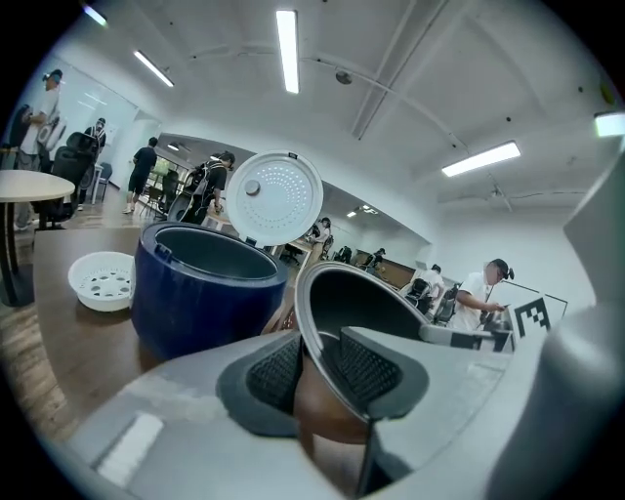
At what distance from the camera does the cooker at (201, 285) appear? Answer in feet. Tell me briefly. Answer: 0.4ft or so.
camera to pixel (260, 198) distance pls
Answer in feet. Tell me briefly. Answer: About 1.2ft from the camera.
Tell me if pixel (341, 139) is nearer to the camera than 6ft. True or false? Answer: False.
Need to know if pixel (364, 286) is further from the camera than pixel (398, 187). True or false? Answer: False.
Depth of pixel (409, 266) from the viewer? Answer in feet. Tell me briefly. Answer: Pixel (409, 266) sits about 11.7ft away.
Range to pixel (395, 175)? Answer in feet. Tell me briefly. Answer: Estimated at 9.1ft.
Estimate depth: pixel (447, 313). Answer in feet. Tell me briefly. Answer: About 3.4ft from the camera.
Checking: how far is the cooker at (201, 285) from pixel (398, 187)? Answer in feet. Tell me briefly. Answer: Straight line: 11.9ft.
